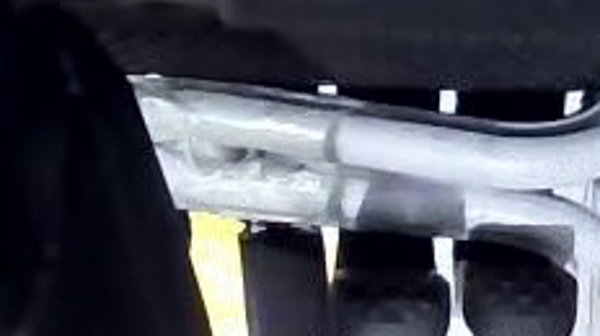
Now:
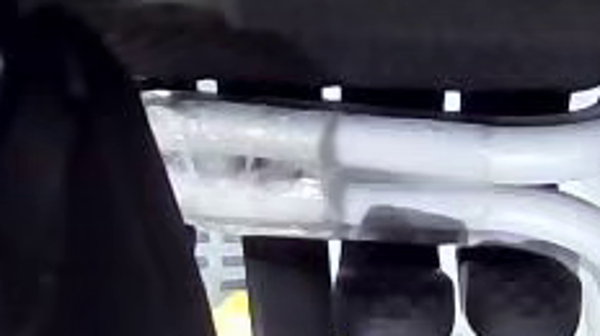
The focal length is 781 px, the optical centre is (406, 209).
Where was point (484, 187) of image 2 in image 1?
moved
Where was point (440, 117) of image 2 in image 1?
moved
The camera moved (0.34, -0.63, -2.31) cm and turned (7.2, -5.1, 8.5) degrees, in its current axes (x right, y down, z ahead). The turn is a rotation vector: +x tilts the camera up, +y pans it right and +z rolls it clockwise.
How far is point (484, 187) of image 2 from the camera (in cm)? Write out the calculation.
Same point in image 1: it moved, so can't triangulate
Estimated depth ≈ 8.7 cm
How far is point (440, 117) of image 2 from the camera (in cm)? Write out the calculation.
Same point in image 1: it moved, so can't triangulate
Estimated depth ≈ 8.3 cm
